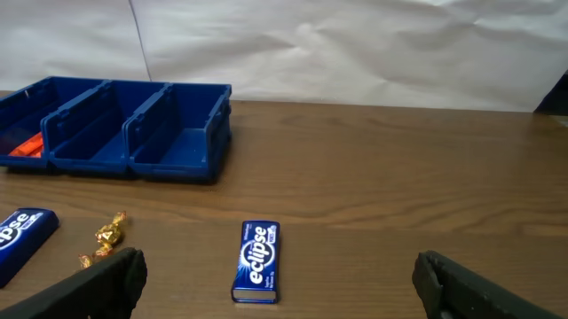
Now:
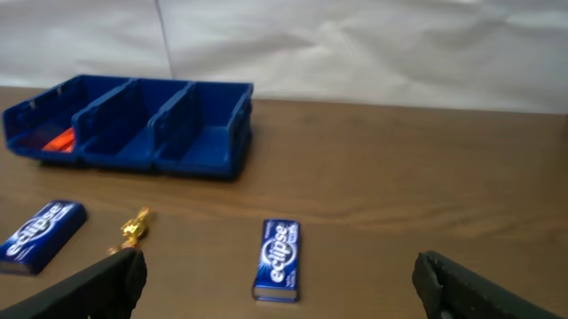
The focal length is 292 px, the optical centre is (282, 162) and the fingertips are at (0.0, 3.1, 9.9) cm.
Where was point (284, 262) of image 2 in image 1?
[263, 264]
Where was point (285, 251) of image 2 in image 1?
[264, 252]
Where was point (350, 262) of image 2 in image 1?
[329, 261]
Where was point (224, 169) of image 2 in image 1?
[203, 172]
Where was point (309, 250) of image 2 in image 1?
[288, 250]
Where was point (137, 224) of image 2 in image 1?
[112, 230]
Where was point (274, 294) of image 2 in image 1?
[254, 296]
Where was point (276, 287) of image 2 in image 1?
[255, 288]
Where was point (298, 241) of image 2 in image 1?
[277, 242]
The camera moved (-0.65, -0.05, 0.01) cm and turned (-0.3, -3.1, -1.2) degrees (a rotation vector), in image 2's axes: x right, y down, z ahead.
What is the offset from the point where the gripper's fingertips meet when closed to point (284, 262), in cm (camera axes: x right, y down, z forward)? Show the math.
In image 1: (263, 264)
Lens distortion: small
With the camera's turn undone = (263, 264) rotated by (0.3, 3.1, 1.2) degrees = (277, 262)
Disparity in x = 277 − 284 = -7 px, too small to triangulate
Depth ≈ 25.8 cm
Right of the camera ≈ 0.2 cm
Down from the camera ≈ 9.0 cm
From the fingertips = (right, down, depth) − fingertips = (0.2, 9.0, 25.8) − (0.0, 3.1, 9.9) = (0.2, 5.9, 15.9) cm
Between the fingers? no
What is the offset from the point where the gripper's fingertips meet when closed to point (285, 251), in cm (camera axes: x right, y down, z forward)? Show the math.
In image 1: (264, 252)
Lens distortion: small
With the camera's turn undone = (264, 252) rotated by (0.3, 3.1, 1.2) degrees = (278, 250)
Disparity in x = 278 − 285 = -7 px, too small to triangulate
Depth ≈ 26.8 cm
Right of the camera = (x − centre x) × depth ÷ focal length = (285 − 282) × 26.8 ÷ 292 = 0.3 cm
Down from the camera = (y − centre y) × depth ÷ focal length = (251 − 162) × 26.8 ÷ 292 = 8.2 cm
From the fingertips = (right, down, depth) − fingertips = (0.3, 8.2, 26.8) − (0.0, 3.1, 9.9) = (0.3, 5.1, 16.9) cm
Between the fingers? no
